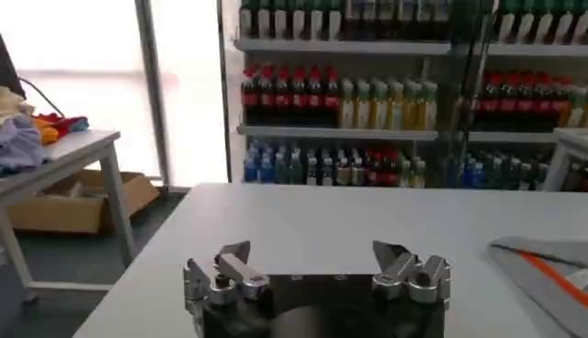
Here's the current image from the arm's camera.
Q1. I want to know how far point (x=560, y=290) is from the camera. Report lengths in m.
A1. Roughly 0.363 m.

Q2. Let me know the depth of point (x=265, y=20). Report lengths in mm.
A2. Around 1233 mm.

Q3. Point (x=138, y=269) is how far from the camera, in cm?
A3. It's 38.6 cm away.

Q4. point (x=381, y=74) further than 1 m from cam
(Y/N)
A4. Y

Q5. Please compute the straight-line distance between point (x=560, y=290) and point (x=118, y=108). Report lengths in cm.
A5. It comes to 231.7 cm.

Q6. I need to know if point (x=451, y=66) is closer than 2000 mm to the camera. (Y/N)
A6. Y

